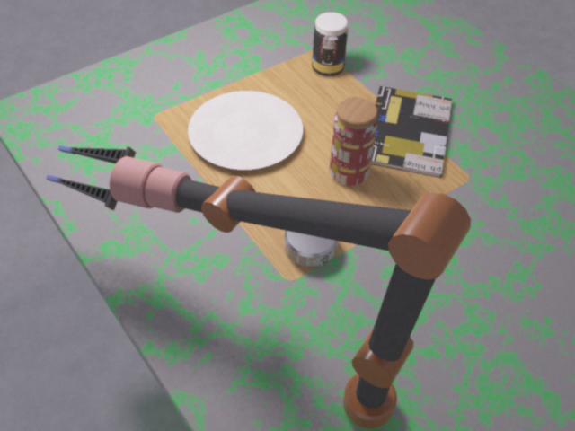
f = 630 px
Operator: Which has the larger depth value, the book at (x=411, y=131) or the surface at (x=199, y=259)?
Robot: The book at (x=411, y=131)
Operator: Could you estimate how far the plate at (x=245, y=129) is from the camera?
Robot: 117.5 centimetres
Operator: In three-dimensional space, how far apart are the jar at (x=330, y=44) and the book at (x=411, y=131)?
Robot: 23.4 centimetres
Operator: Is the jar at (x=330, y=44) nearer than 86 centimetres to the camera or not?
Robot: No
Operator: what is distance between the plate at (x=245, y=129) and the surface at (x=385, y=235)
Robot: 65.8 centimetres
Operator: Please report the distance between the lens and the surface at (x=337, y=36).
Robot: 121.1 centimetres
Operator: Does the surface at (x=12, y=140) lie farther from the camera than the surface at (x=520, y=38)?
Robot: No
